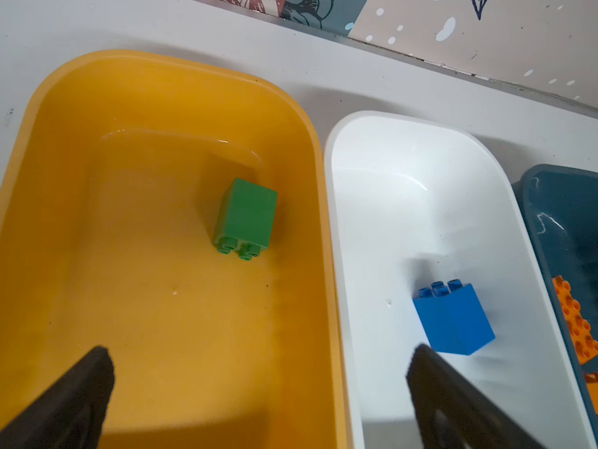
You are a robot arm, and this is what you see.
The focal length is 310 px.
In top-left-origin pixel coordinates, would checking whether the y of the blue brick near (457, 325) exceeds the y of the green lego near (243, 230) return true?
yes

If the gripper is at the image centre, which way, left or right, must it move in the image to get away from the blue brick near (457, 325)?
left

